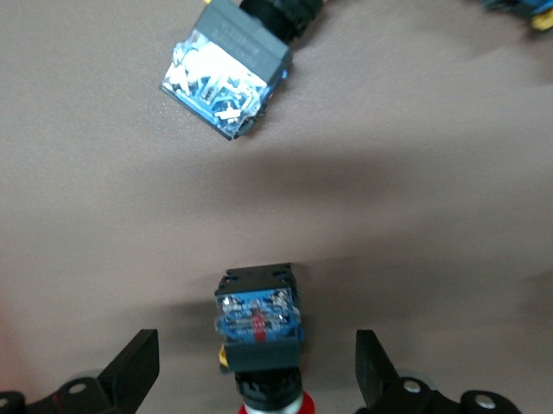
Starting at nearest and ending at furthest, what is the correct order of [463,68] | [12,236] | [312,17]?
[312,17]
[463,68]
[12,236]

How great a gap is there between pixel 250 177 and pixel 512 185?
0.123 metres

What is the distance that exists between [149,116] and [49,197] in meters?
0.065

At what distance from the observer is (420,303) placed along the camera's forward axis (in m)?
0.170

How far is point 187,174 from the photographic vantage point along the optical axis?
157mm

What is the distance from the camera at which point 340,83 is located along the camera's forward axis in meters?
0.146

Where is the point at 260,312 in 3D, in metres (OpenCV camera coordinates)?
(-0.008, 0.045, 0.148)

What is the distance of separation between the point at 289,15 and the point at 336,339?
0.497 ft

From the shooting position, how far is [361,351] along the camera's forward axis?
0.139m

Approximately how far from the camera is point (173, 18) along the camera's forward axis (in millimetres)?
142

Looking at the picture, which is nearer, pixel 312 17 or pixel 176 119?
pixel 312 17

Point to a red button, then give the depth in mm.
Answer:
[259,332], 149 mm

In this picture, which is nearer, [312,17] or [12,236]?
[312,17]

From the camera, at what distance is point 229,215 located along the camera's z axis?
0.162m

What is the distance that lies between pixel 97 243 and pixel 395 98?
0.519 ft

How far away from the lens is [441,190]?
15.7cm

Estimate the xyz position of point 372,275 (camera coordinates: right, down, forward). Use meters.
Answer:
(0.047, 0.032, 0.167)

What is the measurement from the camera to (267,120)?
0.151m
